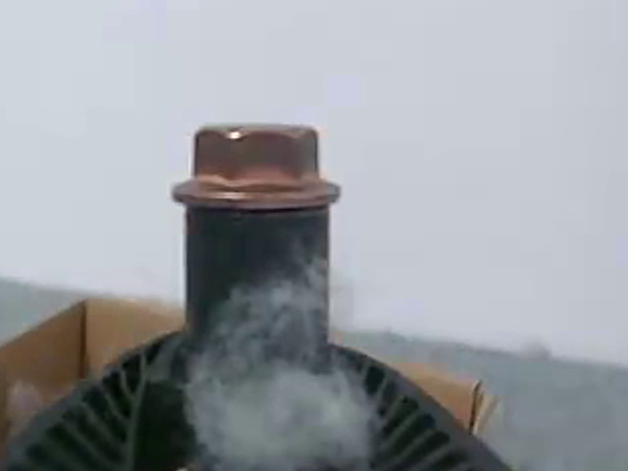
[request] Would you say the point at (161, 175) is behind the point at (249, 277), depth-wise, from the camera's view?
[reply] yes
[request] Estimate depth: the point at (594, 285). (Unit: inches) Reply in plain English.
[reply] It's 16.2 in away.
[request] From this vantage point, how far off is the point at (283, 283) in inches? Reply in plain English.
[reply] 4.3 in from the camera.
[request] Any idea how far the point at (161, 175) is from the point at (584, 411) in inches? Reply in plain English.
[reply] I'd say 8.9 in.
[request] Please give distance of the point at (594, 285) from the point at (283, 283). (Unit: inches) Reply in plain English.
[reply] Just about 12.9 in.
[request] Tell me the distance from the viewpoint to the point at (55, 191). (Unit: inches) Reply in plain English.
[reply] It's roughly 18.4 in from the lens.
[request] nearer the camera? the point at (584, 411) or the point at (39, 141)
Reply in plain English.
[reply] The point at (584, 411) is closest.
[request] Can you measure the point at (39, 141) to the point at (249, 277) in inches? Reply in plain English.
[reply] The distance is about 15.0 in.
